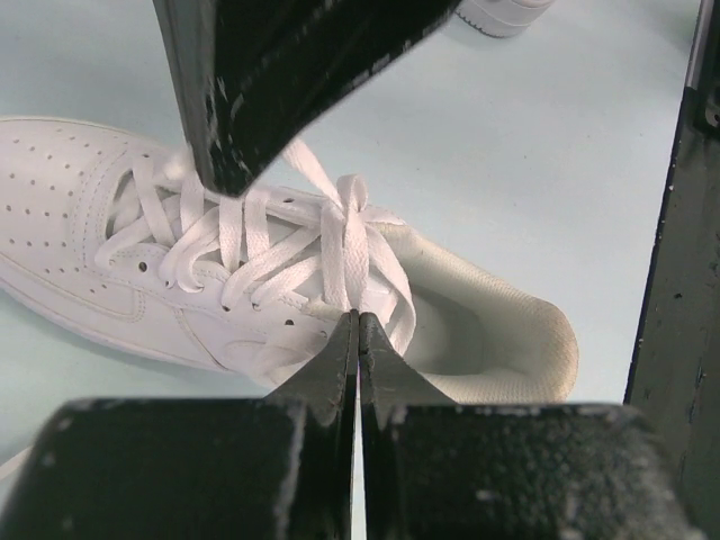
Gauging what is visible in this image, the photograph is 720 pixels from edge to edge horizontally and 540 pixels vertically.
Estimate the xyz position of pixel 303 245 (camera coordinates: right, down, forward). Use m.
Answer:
(-0.022, -0.010, 0.163)

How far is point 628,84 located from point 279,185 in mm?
308

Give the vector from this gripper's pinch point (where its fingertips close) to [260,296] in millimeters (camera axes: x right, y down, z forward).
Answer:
(-35, -9, 8)

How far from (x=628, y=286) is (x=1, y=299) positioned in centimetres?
40.5

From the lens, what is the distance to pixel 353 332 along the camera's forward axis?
0.129 metres

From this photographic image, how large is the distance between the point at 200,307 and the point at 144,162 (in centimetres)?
6.3

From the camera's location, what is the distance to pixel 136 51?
9.66 inches

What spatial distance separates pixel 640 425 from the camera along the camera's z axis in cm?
3.4

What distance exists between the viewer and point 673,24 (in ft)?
1.274

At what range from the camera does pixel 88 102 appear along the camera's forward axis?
235 millimetres

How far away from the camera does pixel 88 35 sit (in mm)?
238

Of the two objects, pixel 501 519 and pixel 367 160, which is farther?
pixel 367 160

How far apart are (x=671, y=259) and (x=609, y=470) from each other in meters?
0.399

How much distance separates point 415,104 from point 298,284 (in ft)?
0.633

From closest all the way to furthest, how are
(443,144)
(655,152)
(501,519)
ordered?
(501,519) → (443,144) → (655,152)

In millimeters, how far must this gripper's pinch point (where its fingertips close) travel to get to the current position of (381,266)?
23

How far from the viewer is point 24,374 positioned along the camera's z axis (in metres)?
0.214

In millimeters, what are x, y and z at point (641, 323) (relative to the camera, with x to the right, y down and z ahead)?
(217, 39, 341)

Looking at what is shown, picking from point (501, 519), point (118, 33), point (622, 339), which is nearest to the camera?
point (501, 519)

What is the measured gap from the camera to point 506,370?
20.2 centimetres

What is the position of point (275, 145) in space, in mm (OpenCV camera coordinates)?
(-24, -35, 119)

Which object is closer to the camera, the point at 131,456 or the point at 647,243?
the point at 131,456

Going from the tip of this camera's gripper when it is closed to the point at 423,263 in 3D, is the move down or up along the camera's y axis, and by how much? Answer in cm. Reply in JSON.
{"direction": "up", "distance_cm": 2.2}

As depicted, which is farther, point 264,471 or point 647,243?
point 647,243

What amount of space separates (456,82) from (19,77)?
0.260 m

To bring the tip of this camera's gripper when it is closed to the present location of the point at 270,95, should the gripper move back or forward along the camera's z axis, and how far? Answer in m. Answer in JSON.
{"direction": "back", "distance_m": 0.044}

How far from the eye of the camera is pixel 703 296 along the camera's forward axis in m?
0.360
